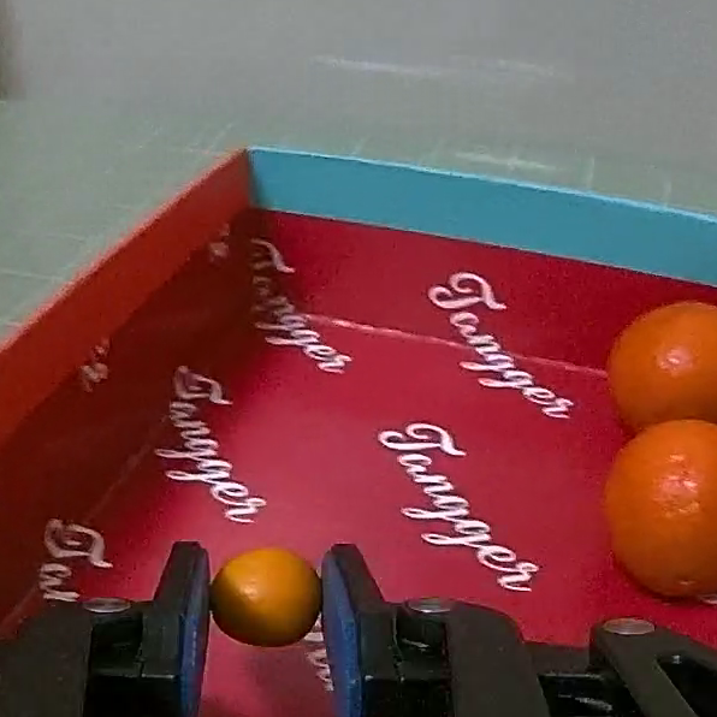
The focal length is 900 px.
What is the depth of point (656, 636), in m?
0.09
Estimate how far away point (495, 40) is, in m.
0.46
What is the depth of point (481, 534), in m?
0.21
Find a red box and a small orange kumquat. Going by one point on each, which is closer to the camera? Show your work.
Red box: at (76, 361), depth ≈ 21.0 cm
Small orange kumquat: at (265, 593), depth ≈ 13.5 cm
Depths: 13.5 < 21.0
Closer: small orange kumquat
